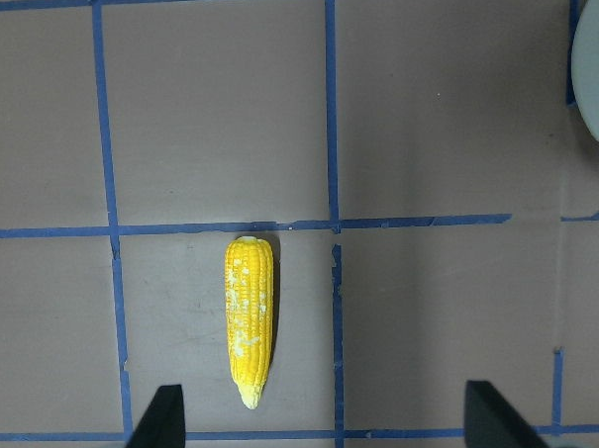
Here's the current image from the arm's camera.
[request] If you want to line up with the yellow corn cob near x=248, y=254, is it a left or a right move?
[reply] Left, as far as I can tell.
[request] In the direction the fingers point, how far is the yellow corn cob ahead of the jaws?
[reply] 28.9 cm ahead.
